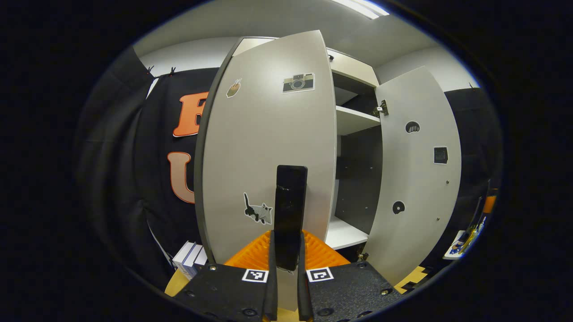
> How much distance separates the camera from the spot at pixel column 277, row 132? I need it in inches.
The camera is separated from the spot at pixel column 277, row 132 by 7.1 inches.
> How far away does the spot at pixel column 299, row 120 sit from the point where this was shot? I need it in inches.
In this image, the depth of the spot at pixel column 299, row 120 is roughly 6.9 inches.
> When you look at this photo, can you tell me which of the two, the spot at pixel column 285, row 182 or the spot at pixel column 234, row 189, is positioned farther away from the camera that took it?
Between the spot at pixel column 285, row 182 and the spot at pixel column 234, row 189, the object deeper in the scene is the spot at pixel column 234, row 189.
